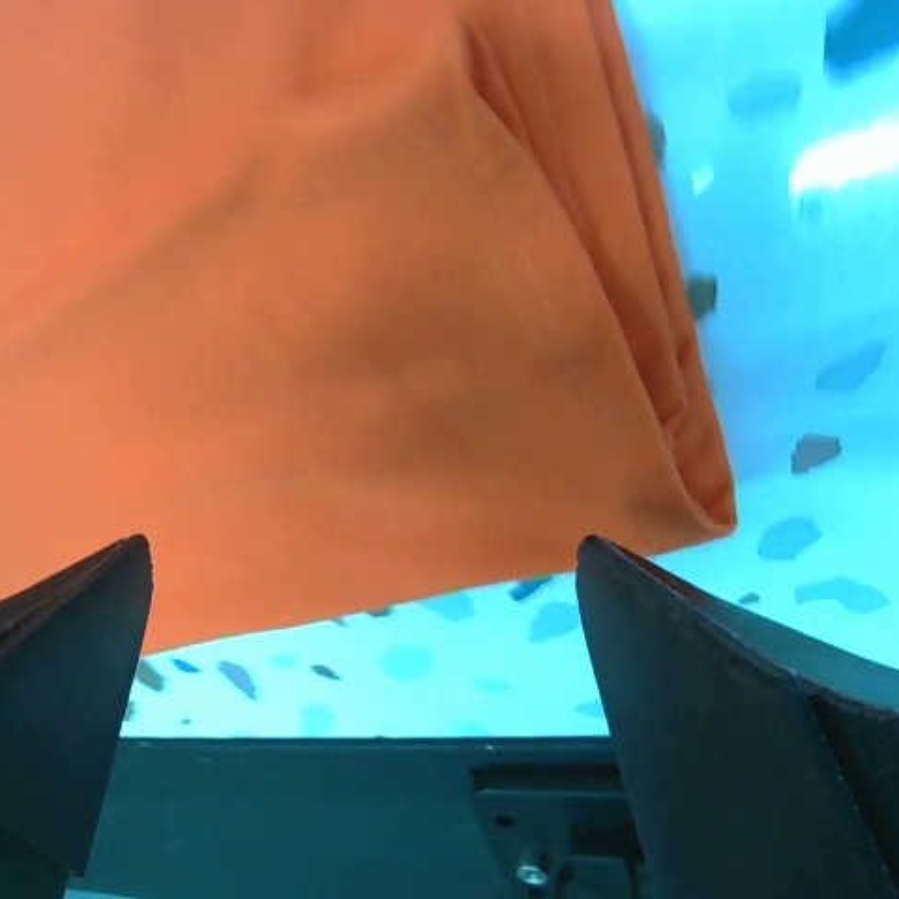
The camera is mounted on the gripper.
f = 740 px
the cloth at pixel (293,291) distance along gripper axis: 59 mm.
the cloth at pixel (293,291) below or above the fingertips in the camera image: Above.
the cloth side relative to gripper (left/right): Left.
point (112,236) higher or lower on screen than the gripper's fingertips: Higher.
